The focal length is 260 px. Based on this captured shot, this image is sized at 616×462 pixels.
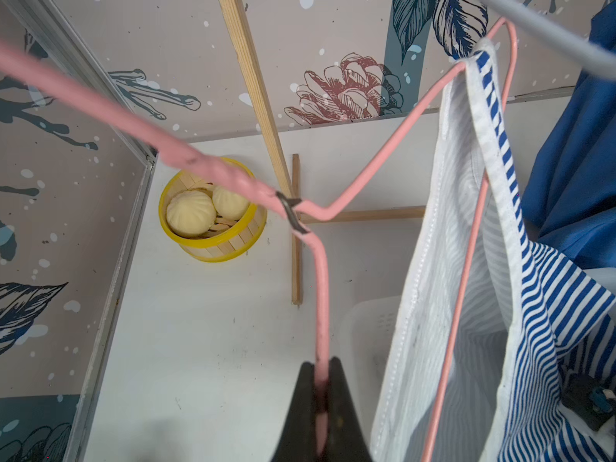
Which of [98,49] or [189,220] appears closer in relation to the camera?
[189,220]

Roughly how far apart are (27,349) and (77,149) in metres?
0.295

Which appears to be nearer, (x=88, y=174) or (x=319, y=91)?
(x=88, y=174)

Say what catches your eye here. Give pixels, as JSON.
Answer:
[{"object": "thin pink wire hanger", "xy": [361, 176]}]

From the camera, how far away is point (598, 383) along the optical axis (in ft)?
0.816

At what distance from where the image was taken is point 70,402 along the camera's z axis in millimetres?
400

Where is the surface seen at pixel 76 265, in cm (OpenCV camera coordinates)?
(-37.5, 5.1, 43.0)

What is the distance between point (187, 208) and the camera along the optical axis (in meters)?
0.417

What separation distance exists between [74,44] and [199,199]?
31.6 centimetres

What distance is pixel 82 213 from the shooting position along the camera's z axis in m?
0.450

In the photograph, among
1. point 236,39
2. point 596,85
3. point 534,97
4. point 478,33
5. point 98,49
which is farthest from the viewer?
point 534,97

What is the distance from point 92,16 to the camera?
41.7cm

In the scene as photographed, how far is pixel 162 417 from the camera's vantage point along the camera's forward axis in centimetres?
35.1

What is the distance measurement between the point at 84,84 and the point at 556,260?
0.722m

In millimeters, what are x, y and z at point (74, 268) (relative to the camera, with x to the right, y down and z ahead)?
(-375, 57, 427)

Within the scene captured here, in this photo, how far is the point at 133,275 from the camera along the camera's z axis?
44.7cm

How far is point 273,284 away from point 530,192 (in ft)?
1.374

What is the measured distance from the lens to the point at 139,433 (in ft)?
1.133
